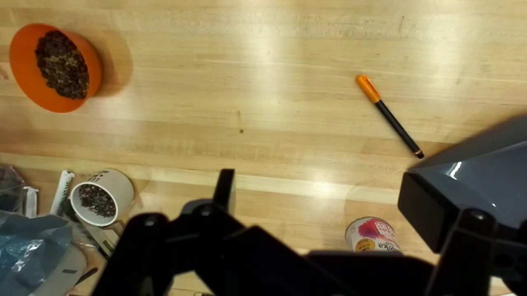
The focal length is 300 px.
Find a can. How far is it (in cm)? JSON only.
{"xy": [370, 237], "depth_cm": 43.2}
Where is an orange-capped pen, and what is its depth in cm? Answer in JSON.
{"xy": [391, 117], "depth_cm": 40.0}
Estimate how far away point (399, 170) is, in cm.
43.7
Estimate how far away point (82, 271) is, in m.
0.583
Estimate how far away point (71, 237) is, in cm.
51.7
